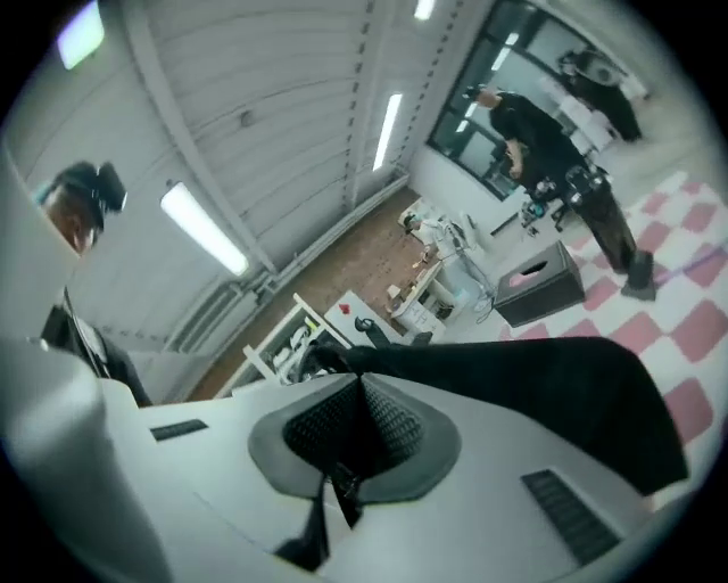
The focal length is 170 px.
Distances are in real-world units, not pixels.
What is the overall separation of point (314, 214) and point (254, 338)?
240.7 cm

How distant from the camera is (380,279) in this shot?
3214 millimetres

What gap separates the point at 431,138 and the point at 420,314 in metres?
3.693

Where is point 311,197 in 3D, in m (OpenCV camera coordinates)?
(-0.778, -1.414, 2.410)

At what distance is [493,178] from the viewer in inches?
102.27

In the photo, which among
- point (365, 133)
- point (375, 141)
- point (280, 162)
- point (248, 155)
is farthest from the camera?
point (375, 141)

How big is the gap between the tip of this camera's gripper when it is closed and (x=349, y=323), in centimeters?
225.8

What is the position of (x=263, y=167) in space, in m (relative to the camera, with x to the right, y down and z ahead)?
(-1.059, -1.308, 1.476)

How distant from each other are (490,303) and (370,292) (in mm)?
1946

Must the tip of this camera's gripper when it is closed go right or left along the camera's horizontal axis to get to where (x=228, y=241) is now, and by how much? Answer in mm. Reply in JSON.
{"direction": "left", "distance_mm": 1289}

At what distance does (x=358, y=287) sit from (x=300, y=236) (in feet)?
4.588

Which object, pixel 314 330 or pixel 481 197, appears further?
pixel 481 197

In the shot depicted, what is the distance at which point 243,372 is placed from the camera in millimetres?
1966

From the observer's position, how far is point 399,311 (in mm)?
2708

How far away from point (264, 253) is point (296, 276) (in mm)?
926

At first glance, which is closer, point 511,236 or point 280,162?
point 280,162

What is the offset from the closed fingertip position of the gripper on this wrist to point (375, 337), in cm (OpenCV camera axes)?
(15.4, 44.6, 162.8)

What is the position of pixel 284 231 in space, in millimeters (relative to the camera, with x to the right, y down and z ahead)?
(-1198, -901, 2484)

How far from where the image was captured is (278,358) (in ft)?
6.989

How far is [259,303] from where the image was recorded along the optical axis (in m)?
2.685

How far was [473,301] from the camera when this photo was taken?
7.634 feet

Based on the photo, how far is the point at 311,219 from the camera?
109.55 inches

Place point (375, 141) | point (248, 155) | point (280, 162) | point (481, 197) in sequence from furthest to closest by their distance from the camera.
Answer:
1. point (481, 197)
2. point (375, 141)
3. point (280, 162)
4. point (248, 155)

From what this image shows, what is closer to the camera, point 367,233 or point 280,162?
point 280,162

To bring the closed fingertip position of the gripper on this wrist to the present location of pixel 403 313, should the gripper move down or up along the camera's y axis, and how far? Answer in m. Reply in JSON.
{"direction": "down", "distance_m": 0.318}

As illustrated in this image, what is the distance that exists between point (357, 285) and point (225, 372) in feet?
9.540

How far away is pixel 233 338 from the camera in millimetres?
2483
